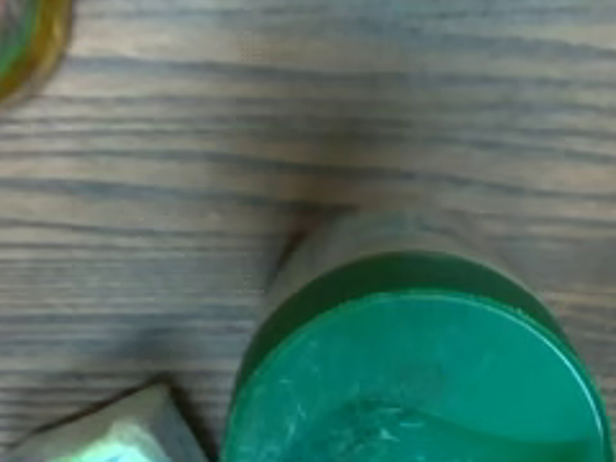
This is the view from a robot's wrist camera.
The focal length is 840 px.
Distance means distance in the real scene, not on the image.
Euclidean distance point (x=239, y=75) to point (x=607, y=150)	93 millimetres
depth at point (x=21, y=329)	221 millimetres
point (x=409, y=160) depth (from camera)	208 millimetres
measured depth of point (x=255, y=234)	214 millimetres
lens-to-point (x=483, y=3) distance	200 millimetres
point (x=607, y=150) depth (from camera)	205 millimetres
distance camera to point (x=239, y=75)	206 millimetres
